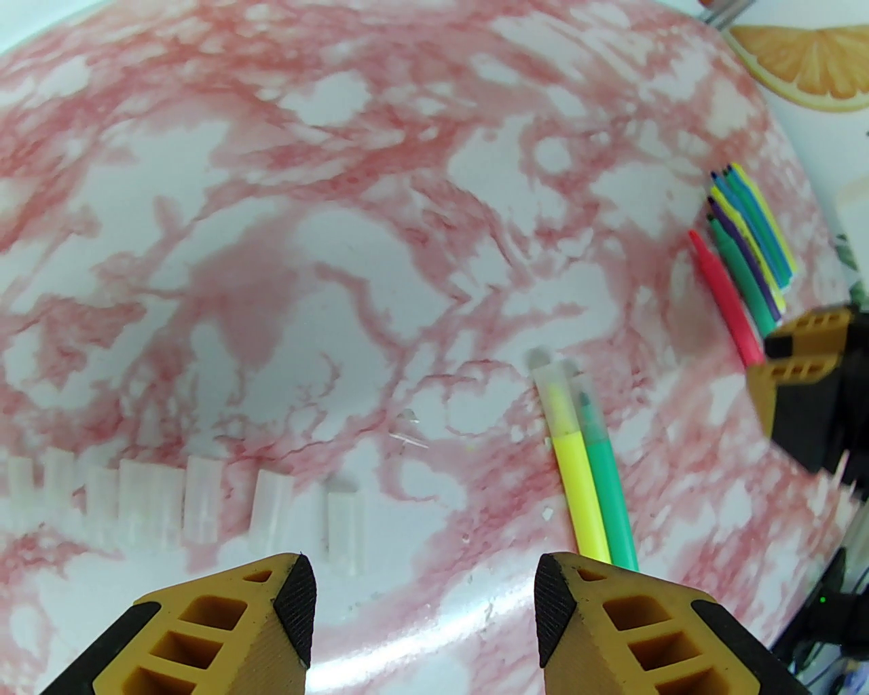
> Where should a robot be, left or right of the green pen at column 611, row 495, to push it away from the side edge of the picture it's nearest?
right
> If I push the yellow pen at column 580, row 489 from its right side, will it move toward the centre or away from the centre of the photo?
toward the centre
